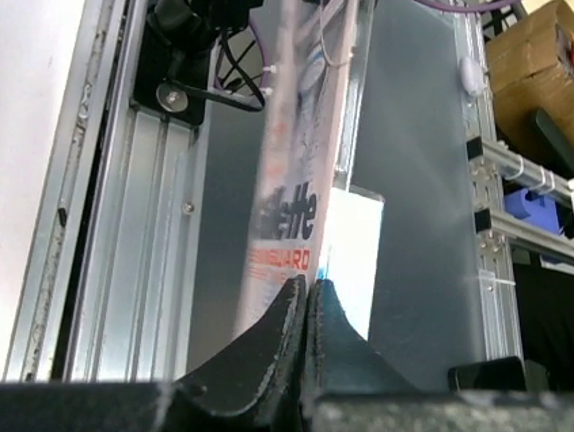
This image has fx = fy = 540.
I need to know which is nearer the camera, the spot at (x=495, y=178) or the spot at (x=186, y=276).
Answer:
the spot at (x=186, y=276)
How far is the spot at (x=19, y=0) from the spot at (x=82, y=44) (cm)?
Answer:
approx. 5.5 centimeters
How far from the spot at (x=186, y=276) is the spot at (x=158, y=15) (cm)?
Answer:
approx. 24.0 centimeters
Compared with the spot at (x=209, y=341), is the spot at (x=258, y=391) closer to the camera? (yes/no)
Answer:
yes
